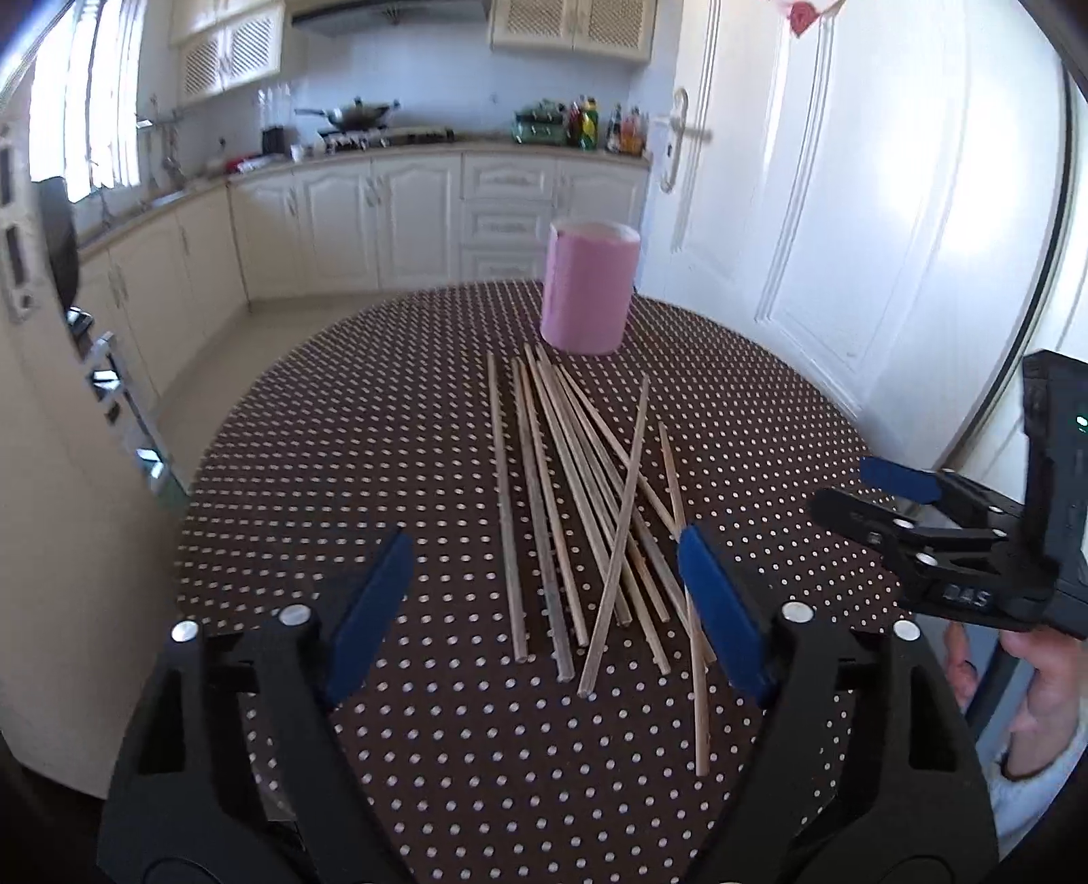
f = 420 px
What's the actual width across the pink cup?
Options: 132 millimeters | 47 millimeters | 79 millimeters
79 millimeters

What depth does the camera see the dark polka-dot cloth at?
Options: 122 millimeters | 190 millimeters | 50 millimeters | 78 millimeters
122 millimeters

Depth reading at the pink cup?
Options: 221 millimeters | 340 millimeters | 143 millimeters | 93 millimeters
340 millimeters

